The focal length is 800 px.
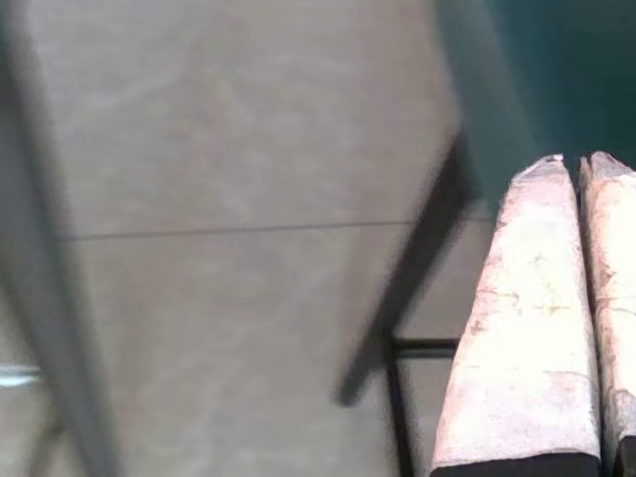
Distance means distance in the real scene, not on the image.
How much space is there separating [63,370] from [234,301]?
1.244 feet

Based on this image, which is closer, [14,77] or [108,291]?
[14,77]

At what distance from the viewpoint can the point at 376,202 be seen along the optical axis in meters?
1.14

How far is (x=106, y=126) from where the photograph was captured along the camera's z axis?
3.907 feet

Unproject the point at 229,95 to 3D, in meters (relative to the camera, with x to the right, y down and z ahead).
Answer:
(-0.125, -0.217, 1.259)

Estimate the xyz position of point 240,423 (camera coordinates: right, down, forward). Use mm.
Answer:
(-78, 200, 903)

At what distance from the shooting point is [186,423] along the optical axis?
2.957ft

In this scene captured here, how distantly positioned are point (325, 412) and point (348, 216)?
30.3cm

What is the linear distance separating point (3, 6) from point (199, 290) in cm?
63.0

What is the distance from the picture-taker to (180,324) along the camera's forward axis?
983 mm

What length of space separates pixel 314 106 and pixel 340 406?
520mm

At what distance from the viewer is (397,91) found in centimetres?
130.2

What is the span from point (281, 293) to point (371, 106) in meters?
0.40

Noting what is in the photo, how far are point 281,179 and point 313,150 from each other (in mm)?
76

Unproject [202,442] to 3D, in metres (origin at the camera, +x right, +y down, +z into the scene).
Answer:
(-0.115, 0.214, 0.889)

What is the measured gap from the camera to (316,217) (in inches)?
43.60

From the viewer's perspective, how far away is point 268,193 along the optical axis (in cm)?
113.2

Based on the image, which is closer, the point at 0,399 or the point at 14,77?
the point at 14,77

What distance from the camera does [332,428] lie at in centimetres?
90.5

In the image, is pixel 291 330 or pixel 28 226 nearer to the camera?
pixel 28 226

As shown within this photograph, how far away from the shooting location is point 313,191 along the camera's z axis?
1.14 meters
